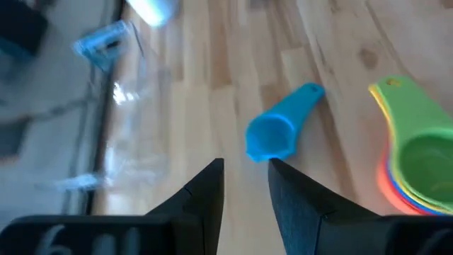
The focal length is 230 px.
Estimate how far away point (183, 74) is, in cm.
42.9
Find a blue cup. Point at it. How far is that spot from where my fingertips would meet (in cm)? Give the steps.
Where the fingertips would meet: at (249, 169), depth ≈ 11.0 cm
Blue cup: at (274, 128), depth ≈ 28.9 cm
Forward = object depth - fingertip depth = 28.9 - 11.0 = 17.9 cm
Right of the fingertips ≈ 4.8 cm
Down from the fingertips ≈ -2.0 cm
Straight-line distance = √(forward² + right² + down²) = √(17.9² + 4.8² + (-2.0)²) = 18.6 cm
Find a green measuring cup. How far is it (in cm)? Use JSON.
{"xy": [420, 121], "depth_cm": 20.1}
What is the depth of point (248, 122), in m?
0.340
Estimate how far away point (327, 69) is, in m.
0.323
